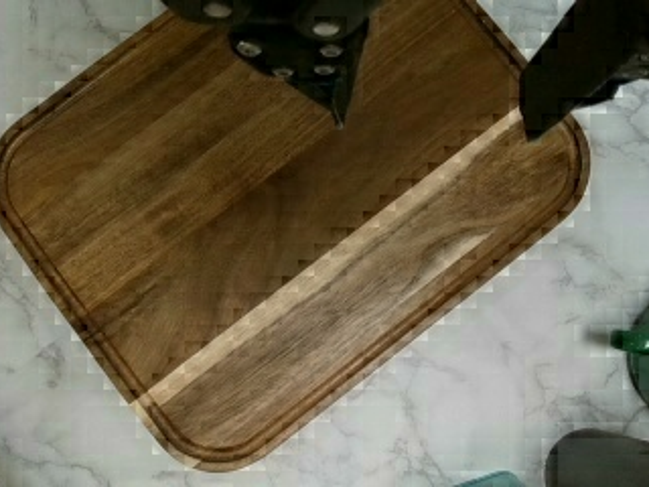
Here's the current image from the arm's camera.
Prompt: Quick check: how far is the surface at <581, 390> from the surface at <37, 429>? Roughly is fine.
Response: Somewhere around 41 centimeters.

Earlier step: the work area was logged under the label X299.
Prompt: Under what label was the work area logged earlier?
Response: X299

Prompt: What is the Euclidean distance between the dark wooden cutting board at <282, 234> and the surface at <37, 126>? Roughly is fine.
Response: Roughly 21 centimeters in a straight line.

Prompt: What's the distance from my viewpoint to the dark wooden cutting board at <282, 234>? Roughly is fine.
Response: Roughly 47 centimeters.

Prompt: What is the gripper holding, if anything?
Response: Nothing that can be seen.

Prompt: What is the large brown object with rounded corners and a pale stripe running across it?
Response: It is a wooden cutting board.

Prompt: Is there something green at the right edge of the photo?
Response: Yes, there is.

